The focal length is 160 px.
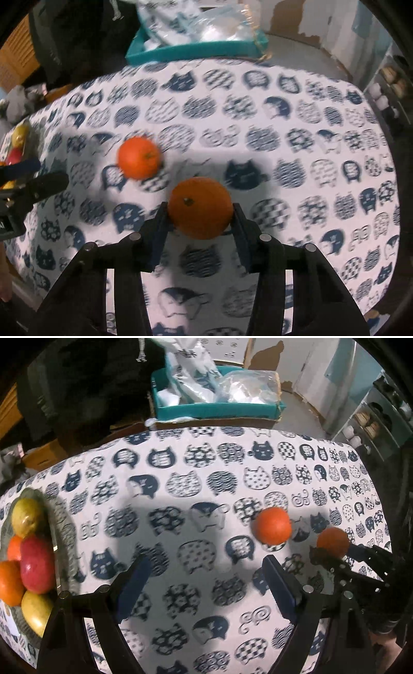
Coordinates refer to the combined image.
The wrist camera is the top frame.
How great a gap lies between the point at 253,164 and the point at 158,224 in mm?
120

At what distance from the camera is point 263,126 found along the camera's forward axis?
0.18 meters

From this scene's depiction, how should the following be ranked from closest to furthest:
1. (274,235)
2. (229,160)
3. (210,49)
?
(274,235) → (229,160) → (210,49)

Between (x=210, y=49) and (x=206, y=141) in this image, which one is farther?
(x=210, y=49)

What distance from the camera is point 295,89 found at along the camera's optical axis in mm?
180

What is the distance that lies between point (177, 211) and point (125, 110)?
0.577ft

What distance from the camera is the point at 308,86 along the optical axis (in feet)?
0.58

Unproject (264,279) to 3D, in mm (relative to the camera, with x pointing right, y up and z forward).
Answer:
(24, -42, 45)

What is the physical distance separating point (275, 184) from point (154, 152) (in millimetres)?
128

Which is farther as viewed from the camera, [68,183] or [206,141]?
[206,141]

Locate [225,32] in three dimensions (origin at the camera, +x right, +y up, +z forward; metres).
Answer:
(0.066, 0.337, 0.288)

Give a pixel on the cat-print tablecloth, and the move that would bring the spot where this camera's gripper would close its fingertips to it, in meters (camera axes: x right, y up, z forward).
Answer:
(310, 145), offset (0.138, 0.065, 0.035)

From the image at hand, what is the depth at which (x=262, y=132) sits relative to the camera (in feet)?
0.58

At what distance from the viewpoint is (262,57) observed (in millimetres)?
302

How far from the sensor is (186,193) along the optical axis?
94 millimetres

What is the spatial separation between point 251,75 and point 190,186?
18.3cm

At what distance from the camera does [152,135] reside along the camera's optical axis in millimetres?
185

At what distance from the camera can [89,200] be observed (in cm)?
15.8
